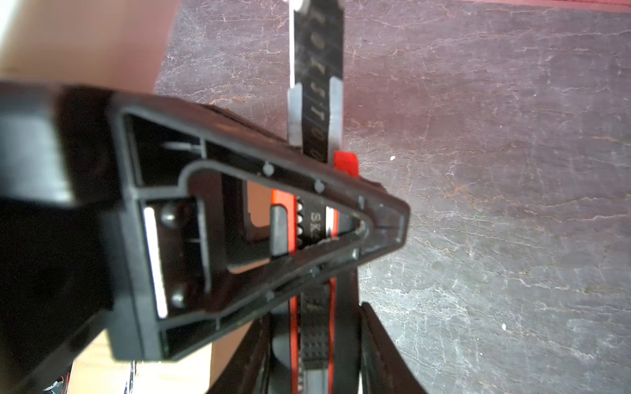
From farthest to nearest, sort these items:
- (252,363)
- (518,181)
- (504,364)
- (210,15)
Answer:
(210,15) > (518,181) > (504,364) > (252,363)

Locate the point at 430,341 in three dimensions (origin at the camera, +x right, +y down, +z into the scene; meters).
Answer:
(0.145, 0.173, 0.272)

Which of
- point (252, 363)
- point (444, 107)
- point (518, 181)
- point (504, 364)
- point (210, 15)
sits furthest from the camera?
point (210, 15)

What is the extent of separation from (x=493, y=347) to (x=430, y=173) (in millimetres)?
207

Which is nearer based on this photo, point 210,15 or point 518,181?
point 518,181

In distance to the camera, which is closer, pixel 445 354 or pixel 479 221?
pixel 445 354

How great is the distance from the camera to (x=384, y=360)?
0.204 feet

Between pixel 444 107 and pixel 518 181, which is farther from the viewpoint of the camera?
pixel 444 107

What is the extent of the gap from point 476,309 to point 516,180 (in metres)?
0.164

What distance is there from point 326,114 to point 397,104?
316mm

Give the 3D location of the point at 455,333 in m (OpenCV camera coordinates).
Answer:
(0.174, 0.161, 0.268)

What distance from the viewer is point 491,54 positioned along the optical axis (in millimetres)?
335

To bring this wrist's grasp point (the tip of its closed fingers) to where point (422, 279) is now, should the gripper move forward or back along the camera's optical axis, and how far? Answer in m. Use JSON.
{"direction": "forward", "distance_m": 0.194}

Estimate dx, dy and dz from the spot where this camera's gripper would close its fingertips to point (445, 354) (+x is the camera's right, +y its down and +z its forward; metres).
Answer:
(0.161, 0.133, 0.171)

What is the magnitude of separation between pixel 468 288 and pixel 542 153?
19.4 centimetres

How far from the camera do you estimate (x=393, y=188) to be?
322mm

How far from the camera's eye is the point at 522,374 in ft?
0.810

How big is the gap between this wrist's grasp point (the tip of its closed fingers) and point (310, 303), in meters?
0.021

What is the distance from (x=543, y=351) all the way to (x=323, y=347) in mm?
325

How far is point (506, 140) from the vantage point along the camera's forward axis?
0.304 meters

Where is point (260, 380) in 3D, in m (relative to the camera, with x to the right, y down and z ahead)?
(-0.014, 0.049, 0.062)

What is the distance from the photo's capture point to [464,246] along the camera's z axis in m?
0.287

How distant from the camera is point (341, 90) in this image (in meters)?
0.079

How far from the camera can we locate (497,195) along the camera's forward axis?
292 mm

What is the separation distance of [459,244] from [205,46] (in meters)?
0.575

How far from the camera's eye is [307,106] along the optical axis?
7.9 cm

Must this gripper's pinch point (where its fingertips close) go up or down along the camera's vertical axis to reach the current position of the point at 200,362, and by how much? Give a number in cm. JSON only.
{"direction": "down", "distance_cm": 6.7}
